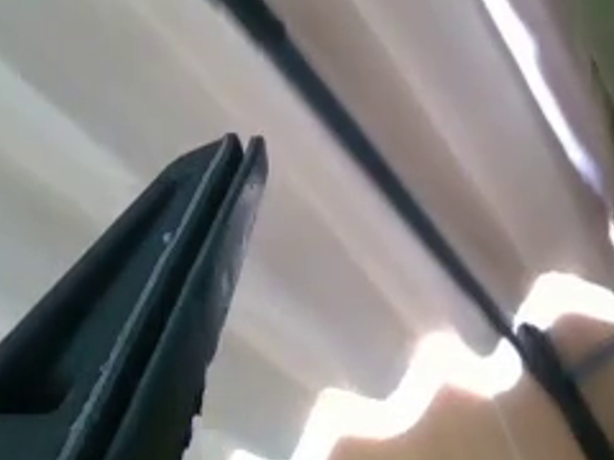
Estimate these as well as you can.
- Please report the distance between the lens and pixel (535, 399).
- 118.5 cm
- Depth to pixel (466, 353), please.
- 127.1 cm
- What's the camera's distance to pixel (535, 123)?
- 97.9 cm
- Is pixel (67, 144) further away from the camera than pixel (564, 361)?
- no
